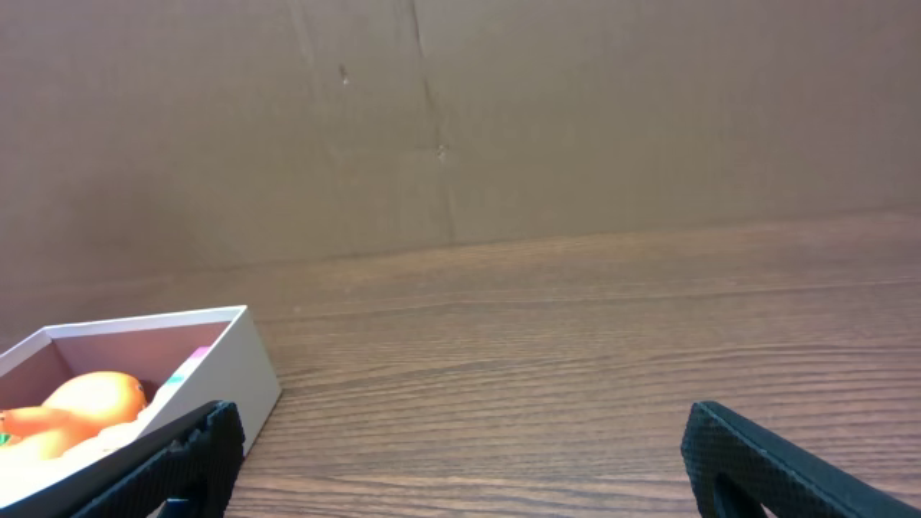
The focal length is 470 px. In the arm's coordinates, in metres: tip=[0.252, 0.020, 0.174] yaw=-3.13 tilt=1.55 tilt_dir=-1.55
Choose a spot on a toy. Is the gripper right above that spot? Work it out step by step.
Toy: at (97, 402)
Spot straight below the gripper: below the picture
Gap right in the picture ≈ -0.302 m
Gap up in the picture ≈ 0.197 m
Picture right, in the arm's axes = (cos(yaw), sin(yaw)) = (cos(-3.13), sin(-3.13)) = (-1.000, -0.012)
Picture up, in the arm's axes = (-sin(yaw), cos(yaw)) = (0.012, -1.000)
Move = gap right × picture right + gap up × picture up = -0.302 × (-1.000, -0.012) + 0.197 × (0.012, -1.000) = (0.304, -0.193) m
New position = tip + move = (0.252, 0.020) + (0.304, -0.193) = (0.556, -0.173) m
Length of the move = √(0.304² + (-0.193)²) = 0.360 m
Lined up (within 0.02 m)? 0.360 ≥ 0.02, so no
